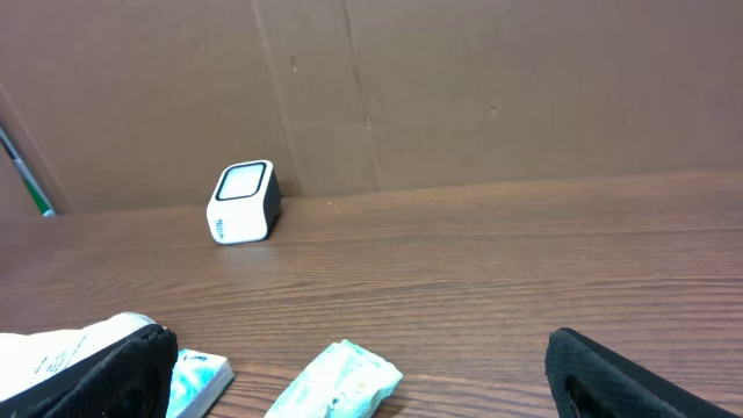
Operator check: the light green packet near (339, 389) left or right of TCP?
left
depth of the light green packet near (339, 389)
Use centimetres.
approximately 26.5 cm
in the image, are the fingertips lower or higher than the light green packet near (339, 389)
higher
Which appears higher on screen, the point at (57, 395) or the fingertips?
the fingertips
